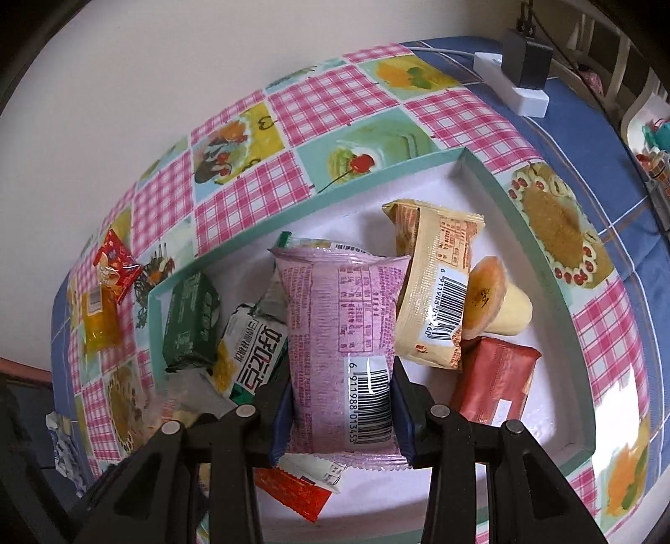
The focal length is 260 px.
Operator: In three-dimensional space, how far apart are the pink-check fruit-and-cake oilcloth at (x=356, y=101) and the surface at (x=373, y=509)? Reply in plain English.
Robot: The Euclidean distance from the pink-check fruit-and-cake oilcloth at (x=356, y=101) to the surface at (x=373, y=509) measures 36.9 centimeters.
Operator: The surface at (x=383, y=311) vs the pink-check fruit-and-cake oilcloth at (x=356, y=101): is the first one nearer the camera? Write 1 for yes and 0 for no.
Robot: 1
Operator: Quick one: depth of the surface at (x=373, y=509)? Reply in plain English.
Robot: The range from the camera to the surface at (x=373, y=509) is 12.8 centimeters.
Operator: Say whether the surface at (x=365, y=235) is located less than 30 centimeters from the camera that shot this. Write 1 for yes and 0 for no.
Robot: 1
